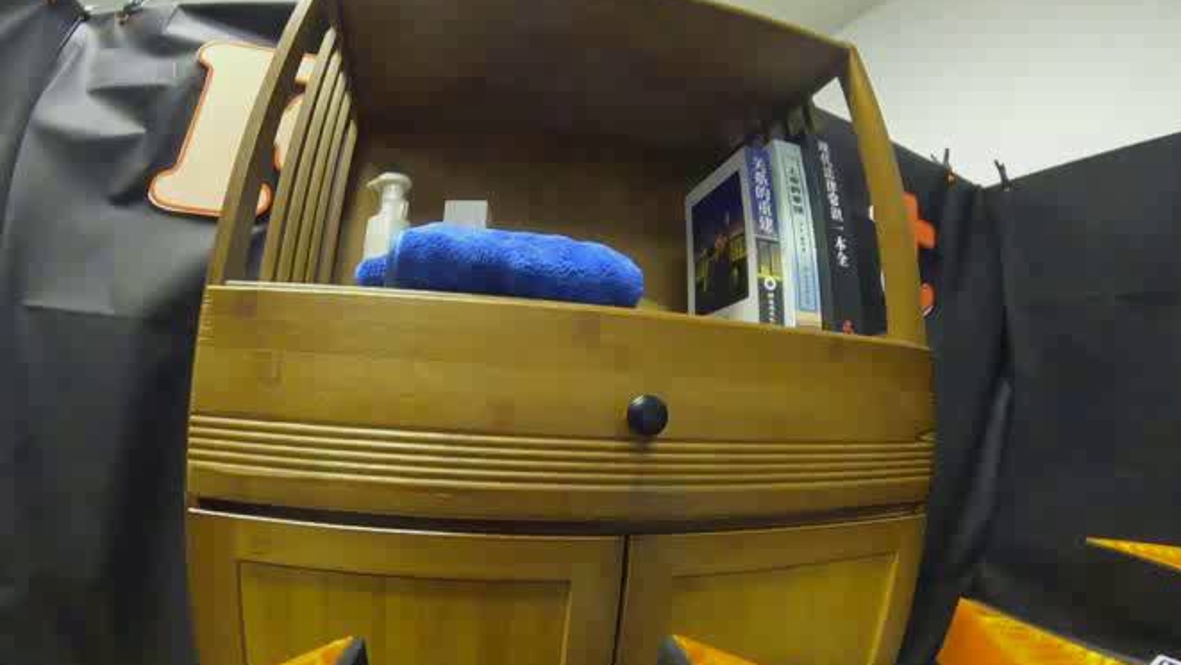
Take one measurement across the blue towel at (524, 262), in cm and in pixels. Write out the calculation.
Physical size ~ 17.5 cm
Opposite edges: (385, 250), (641, 272)
Apparent size = sqrt((641 - 385)**2 + (272 - 250)**2) = 257 px
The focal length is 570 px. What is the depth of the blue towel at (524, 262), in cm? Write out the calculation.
Distance from the camera = focal length * physical size / apparent size = 570 * 17.5 / 257 = 38.8 cm
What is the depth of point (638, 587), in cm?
32.5
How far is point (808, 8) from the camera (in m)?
1.17
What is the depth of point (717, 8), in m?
0.47
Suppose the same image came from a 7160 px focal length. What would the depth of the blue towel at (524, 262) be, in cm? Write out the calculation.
Distance from the camera = focal length * physical size / apparent size = 7160 * 17.5 / 257 = 487.5 cm
